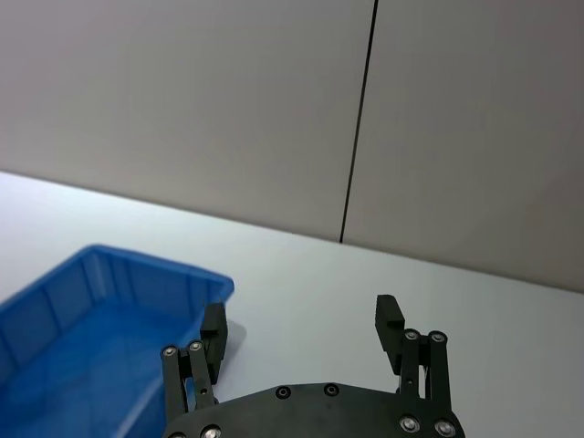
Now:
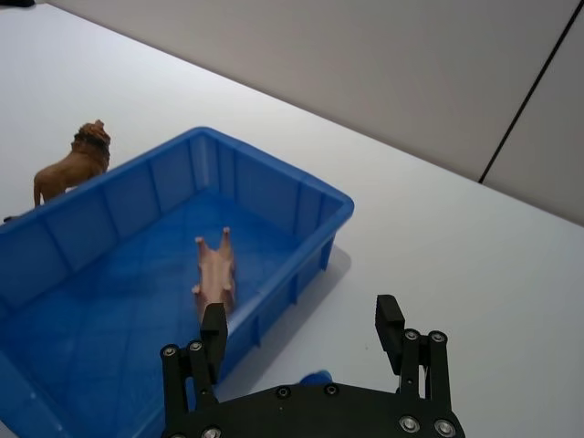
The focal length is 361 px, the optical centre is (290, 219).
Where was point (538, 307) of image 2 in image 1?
hidden
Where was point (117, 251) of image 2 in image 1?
[16, 379]
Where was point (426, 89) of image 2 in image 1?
[280, 181]
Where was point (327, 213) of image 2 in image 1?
[213, 294]
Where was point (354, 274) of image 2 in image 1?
[249, 340]
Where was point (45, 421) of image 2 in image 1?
out of view
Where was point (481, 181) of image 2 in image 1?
[341, 240]
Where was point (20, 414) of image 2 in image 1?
out of view
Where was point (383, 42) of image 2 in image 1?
[239, 151]
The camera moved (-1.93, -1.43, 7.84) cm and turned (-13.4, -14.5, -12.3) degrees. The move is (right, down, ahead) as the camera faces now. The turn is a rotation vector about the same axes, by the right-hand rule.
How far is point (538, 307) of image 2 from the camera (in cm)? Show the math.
In image 1: hidden, so can't triangulate
Estimated depth ~ 32.5 cm
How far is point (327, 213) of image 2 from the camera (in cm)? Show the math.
In image 1: (213, 294)
Lens distortion: small
Without the rotation = (213, 294) rotated by (13.4, 14.5, 12.3) degrees = (301, 200)
Parallax in x = 301 - 327 = -26 px
Pixels from centre = 301 - 290 = 11 px
Depth = (focal length * move right - pixels from centre * move ahead) / parallax = (361 * (-1.93) - 11 * 7.84) / (-26) = (-696.73 - 86.24) / (-26) = -782.97 / (-26) = 30.1 cm
